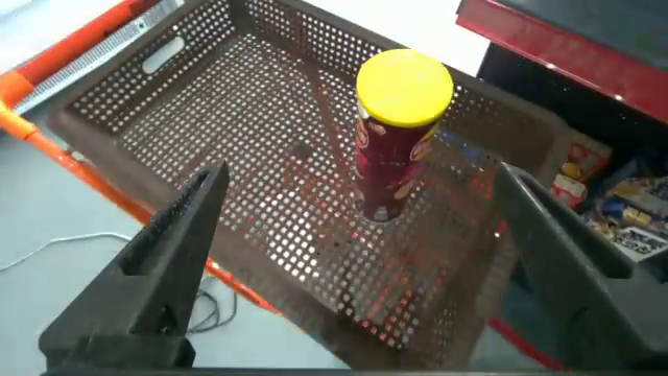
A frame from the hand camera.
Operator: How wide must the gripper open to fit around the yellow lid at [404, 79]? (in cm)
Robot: 7.6 centimetres.
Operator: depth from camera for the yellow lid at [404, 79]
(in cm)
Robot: 28.1 centimetres.
